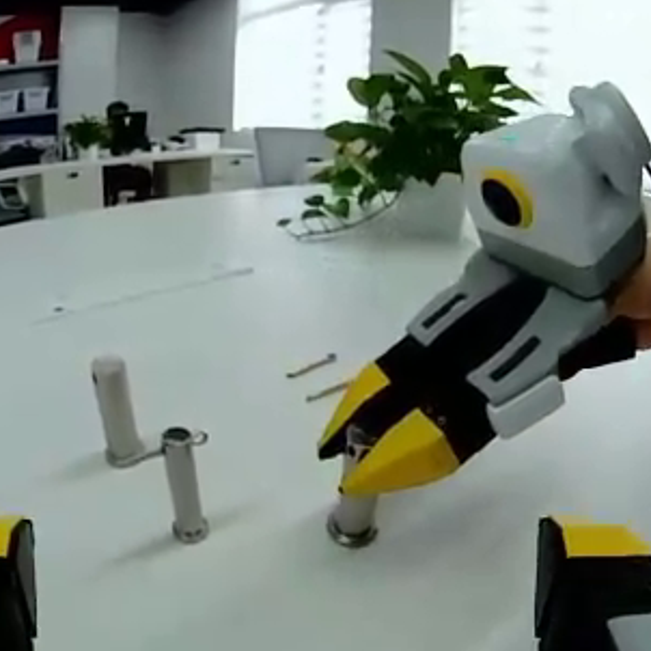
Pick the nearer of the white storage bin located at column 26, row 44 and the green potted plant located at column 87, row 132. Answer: green potted plant
